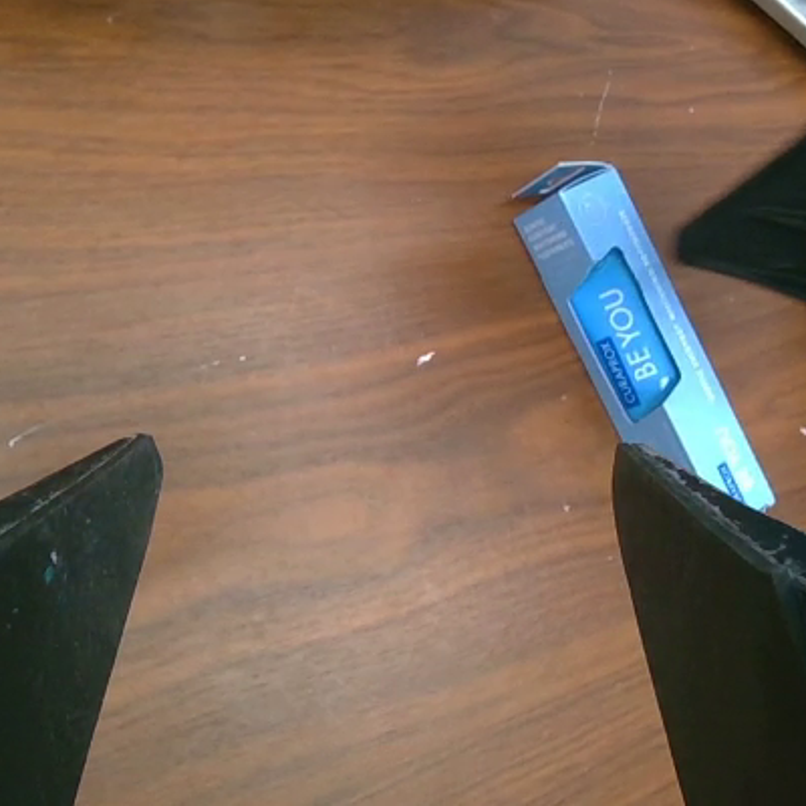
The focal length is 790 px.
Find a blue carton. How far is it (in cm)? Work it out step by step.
Pixel: (585, 236)
Edge pixels: (589, 372), (690, 322)
Size in the image = √((690 - 589)² + (372 - 322)²) = 113 px
Real size ≈ 4.8 cm
Depth = focal length × real size / size in the image = 790 × 4.8 / 113 = 33.6 cm
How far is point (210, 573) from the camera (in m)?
0.27
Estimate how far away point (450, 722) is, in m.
0.29
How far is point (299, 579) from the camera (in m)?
0.28
